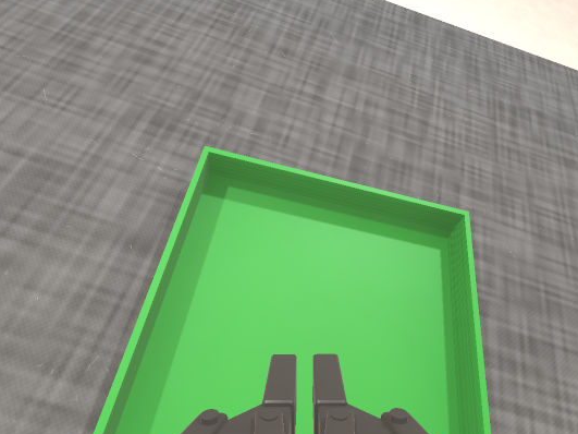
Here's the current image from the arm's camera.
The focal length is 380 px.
the surface at x=12, y=360 depth (from camera) ... 169 mm
distance camera to the surface at x=96, y=144 ... 227 mm
line length the tray near x=304, y=298 to the surface at x=349, y=317 ... 26 mm
true distance the surface at x=12, y=360 to the surface at x=89, y=406 ... 38 mm
